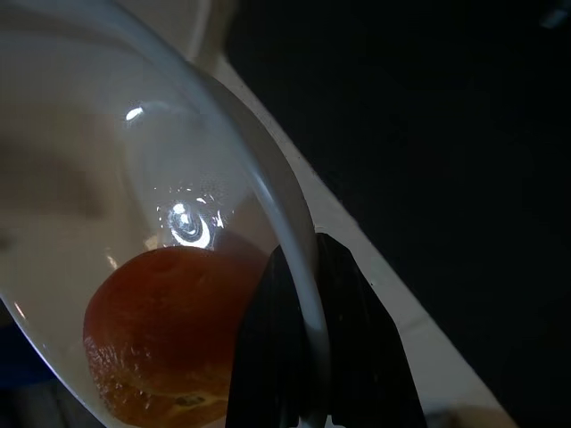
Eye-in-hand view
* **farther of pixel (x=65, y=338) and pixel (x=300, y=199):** pixel (x=65, y=338)
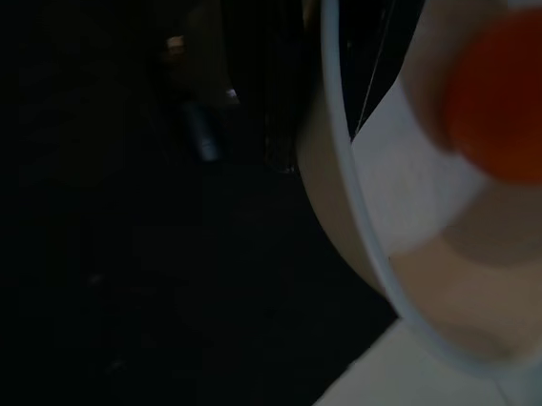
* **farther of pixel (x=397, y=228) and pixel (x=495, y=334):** pixel (x=397, y=228)
